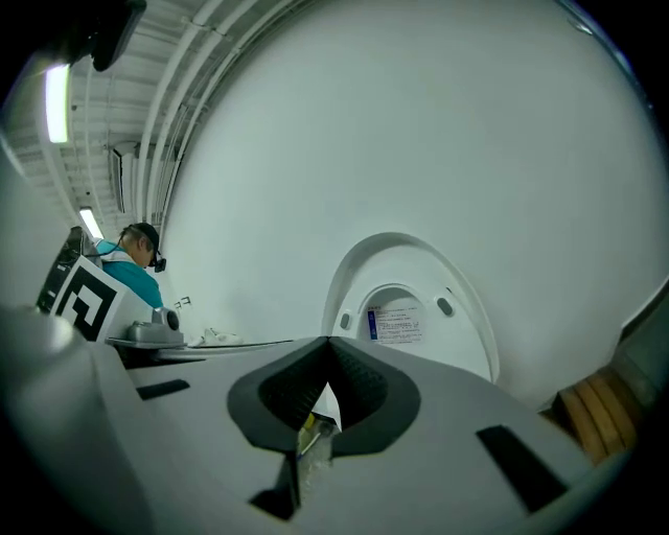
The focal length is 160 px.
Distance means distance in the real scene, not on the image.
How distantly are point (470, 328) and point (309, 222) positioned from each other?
0.52m

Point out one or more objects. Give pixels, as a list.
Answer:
- seat [476,320]

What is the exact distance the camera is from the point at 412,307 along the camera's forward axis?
35.0 cm

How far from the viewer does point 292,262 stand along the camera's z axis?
0.54 meters

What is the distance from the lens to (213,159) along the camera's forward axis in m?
0.77

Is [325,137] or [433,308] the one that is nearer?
[433,308]

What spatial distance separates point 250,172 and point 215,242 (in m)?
0.44

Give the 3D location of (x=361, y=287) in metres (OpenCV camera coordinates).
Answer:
(0.083, 0.061, 0.416)

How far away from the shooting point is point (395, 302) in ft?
1.22

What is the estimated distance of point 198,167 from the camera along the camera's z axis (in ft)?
2.91

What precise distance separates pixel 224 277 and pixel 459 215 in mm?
994

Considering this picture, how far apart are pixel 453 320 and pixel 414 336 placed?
0.330 feet

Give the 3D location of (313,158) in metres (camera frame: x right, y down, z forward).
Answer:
(-0.055, -0.345, 0.453)

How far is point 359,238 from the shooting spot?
1.372ft

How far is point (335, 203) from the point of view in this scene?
17.44 inches

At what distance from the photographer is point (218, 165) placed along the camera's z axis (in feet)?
2.40

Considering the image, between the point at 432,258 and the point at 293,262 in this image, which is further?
the point at 293,262

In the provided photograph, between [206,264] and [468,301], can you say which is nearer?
[468,301]
